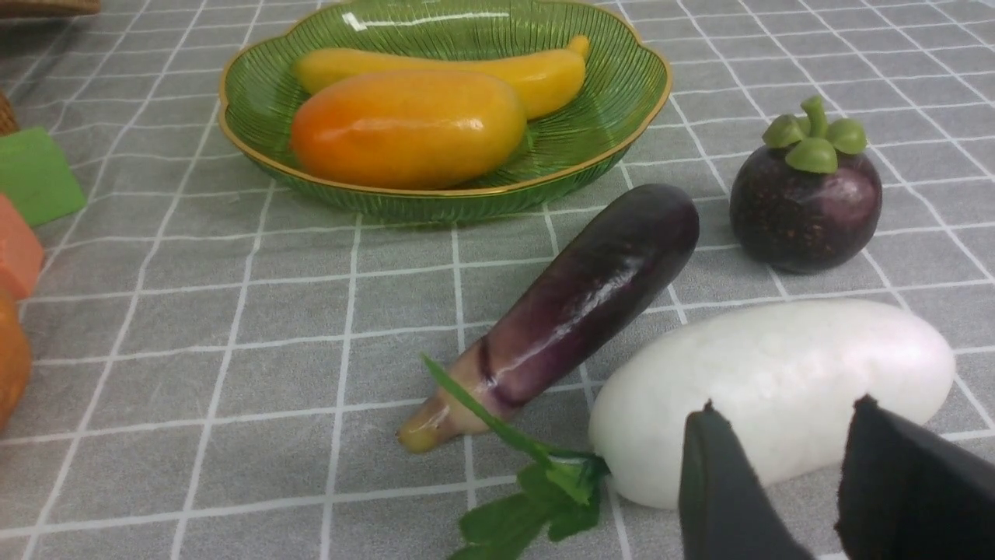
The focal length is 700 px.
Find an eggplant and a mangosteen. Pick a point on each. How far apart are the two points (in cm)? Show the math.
Eggplant: pixel (590, 299), depth ≈ 27.2 cm
Mangosteen: pixel (805, 198), depth ≈ 29.6 cm
Difference across the image ≈ 10.2 cm
Depth difference = 29.6 − 27.2 = 2.4 cm
Straight-line distance = √(difference across the image² + depth difference²) = √(10.2² + 2.4²) = 10.5 cm
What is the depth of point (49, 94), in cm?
47.8
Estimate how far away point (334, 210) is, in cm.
37.1
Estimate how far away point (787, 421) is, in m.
0.211
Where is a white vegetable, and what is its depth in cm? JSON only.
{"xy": [776, 374], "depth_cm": 21.4}
